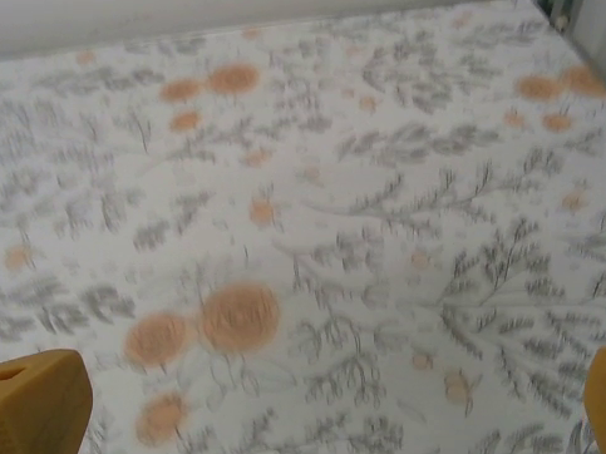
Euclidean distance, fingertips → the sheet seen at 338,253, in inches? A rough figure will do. around 7 inches
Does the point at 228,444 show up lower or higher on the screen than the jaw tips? lower
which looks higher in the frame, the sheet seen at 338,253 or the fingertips the sheet seen at 338,253
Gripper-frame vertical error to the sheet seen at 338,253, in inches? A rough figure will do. 3 inches down
